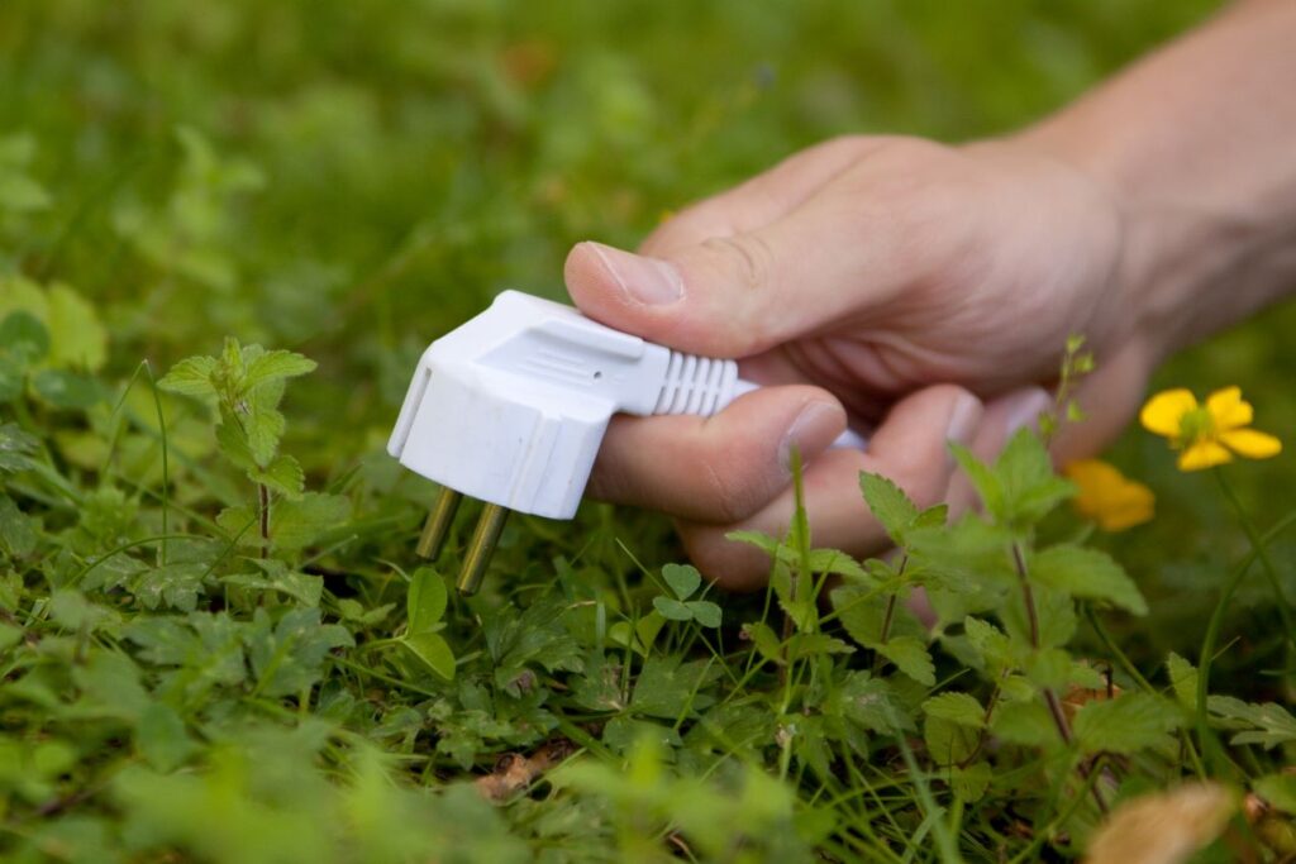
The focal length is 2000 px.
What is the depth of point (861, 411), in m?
0.470
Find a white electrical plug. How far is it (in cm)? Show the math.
Pixel: (539, 409)
Opposite edges: (391, 454), (734, 362)
Size in the image = √((734 − 391)² + (454 − 362)²) = 355 px
Physical size ≈ 6.3 cm
Depth = focal length × physical size / size in the image = 2000 × 6.3 / 355 = 35.5 cm
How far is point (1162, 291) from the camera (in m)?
0.500
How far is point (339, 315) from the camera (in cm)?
50.0
